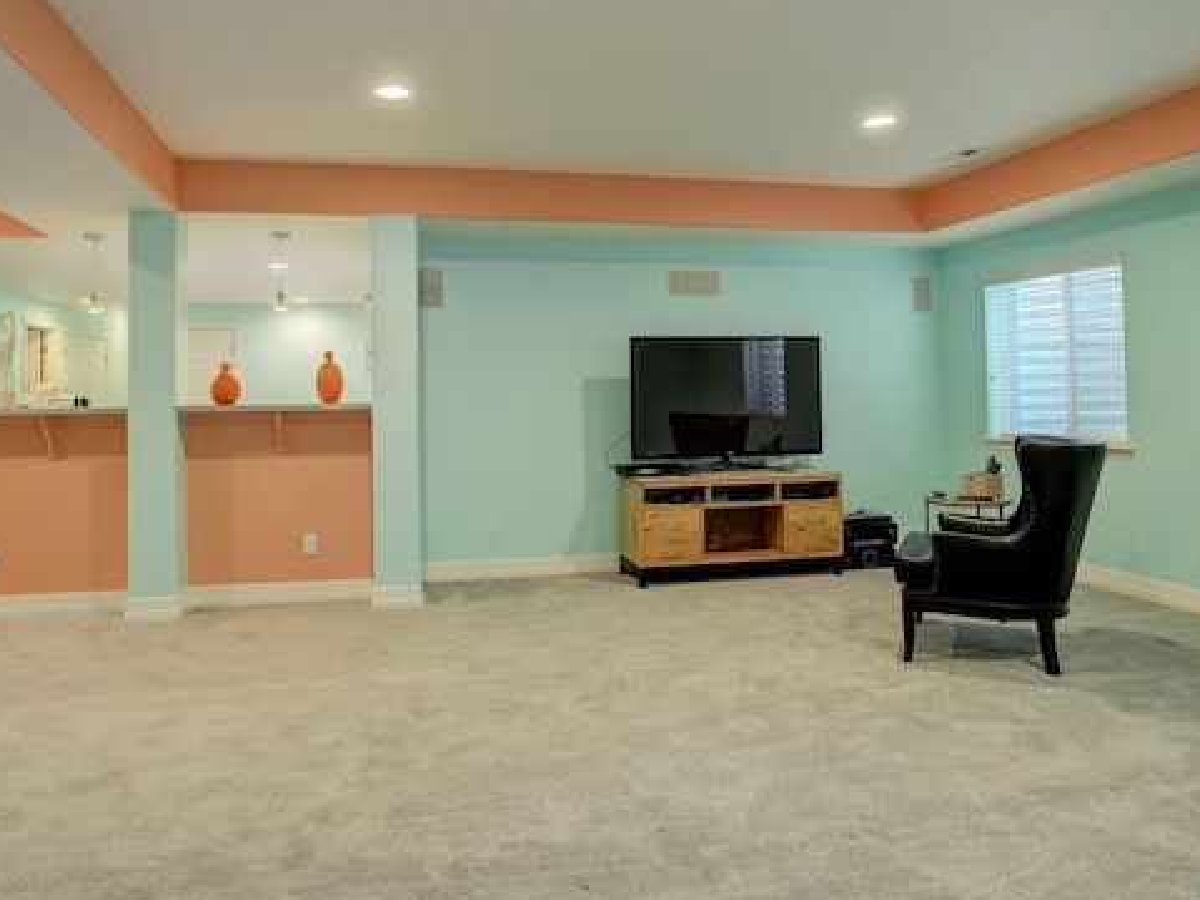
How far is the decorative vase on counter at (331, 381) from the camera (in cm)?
485.2
